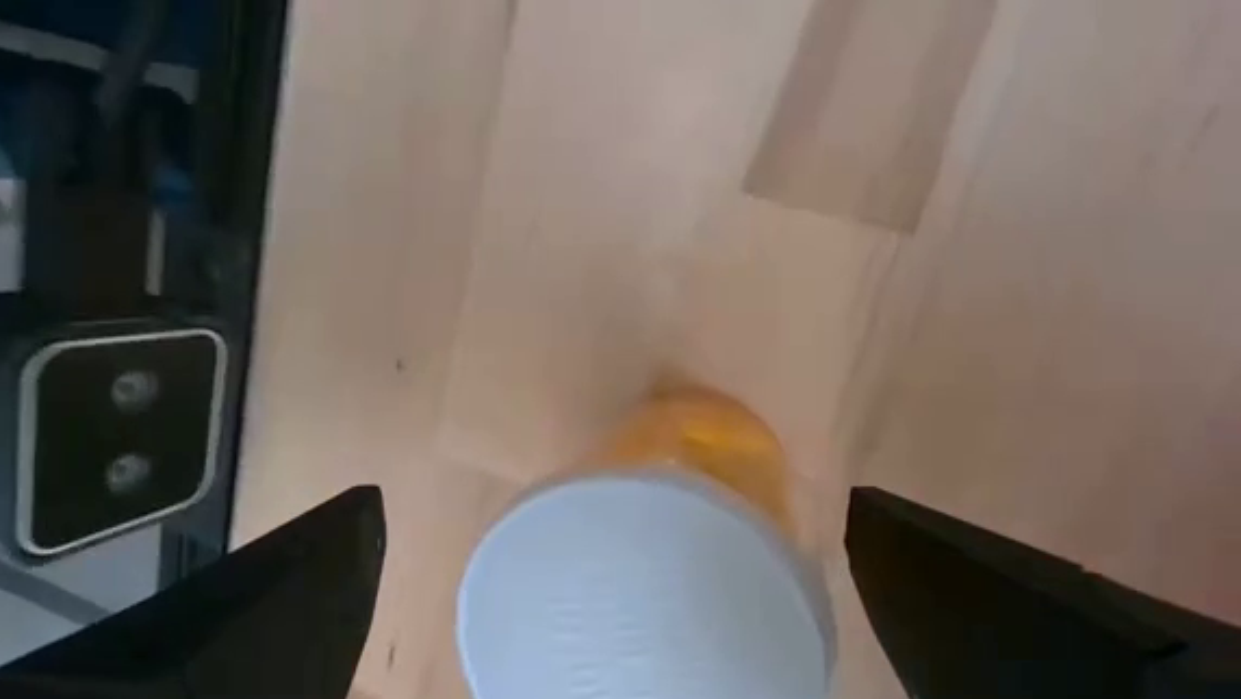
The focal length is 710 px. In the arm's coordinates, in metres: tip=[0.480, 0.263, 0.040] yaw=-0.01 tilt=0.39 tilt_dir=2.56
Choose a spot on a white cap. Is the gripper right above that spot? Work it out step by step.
White cap: pixel (645, 637)
Spot straight below the gripper: (625, 512)
Gap right in the picture ~ 0.009 m
Gap up in the picture ~ -0.005 m
Picture right, in the arm's axes = (cos(yaw), sin(yaw)) = (cos(-0.01), sin(-0.01)) = (1.000, -0.010)
Picture up, in the arm's axes = (-sin(yaw), cos(yaw)) = (0.010, 1.000)
Move = gap right * picture right + gap up * picture up = 0.009 * (1.000, -0.010) + (-0.005) * (0.010, 1.000) = (0.009, -0.005) m
Goal = tip + move = (0.480, 0.263) + (0.009, -0.005) = (0.489, 0.258) m
Length of the move = sqrt(0.009**2 + (-0.005)**2) = 0.010 m
Lined up (within 0.02 m)? 0.010 < 0.02, so yes
